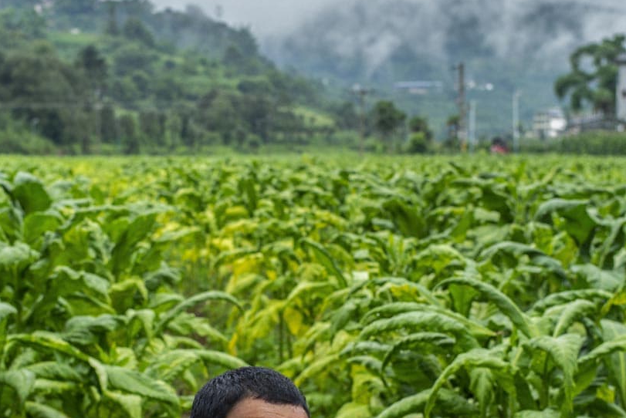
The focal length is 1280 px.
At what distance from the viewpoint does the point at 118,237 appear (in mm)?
7298

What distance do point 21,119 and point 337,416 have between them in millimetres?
74293

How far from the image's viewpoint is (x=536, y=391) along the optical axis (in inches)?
155

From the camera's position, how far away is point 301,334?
23.1ft

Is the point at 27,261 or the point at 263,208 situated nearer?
the point at 27,261

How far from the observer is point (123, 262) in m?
7.13

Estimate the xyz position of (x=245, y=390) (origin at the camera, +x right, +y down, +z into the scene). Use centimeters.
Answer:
(-12, 31, 220)

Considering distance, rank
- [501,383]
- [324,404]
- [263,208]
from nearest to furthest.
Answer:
[501,383], [324,404], [263,208]

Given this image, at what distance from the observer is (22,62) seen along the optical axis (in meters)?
78.6

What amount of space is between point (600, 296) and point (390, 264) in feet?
7.05

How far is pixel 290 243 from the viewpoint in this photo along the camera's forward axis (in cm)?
784

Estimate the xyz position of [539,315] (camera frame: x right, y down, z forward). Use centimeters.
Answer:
(77, 37, 444)

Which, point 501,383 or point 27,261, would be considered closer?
point 501,383

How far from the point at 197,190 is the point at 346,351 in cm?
1037

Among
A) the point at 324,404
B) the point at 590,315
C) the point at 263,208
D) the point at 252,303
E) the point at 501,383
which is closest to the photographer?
the point at 501,383

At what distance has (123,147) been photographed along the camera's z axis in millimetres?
72219

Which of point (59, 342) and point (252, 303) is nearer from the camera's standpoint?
point (59, 342)

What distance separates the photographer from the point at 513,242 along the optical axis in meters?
6.20

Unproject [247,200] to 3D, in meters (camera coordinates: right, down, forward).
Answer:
(-0.65, -0.08, 12.73)

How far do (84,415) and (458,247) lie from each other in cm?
285

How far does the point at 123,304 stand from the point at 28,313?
105 cm

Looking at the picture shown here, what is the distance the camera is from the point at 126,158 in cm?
4105

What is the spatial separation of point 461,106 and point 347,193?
45943mm
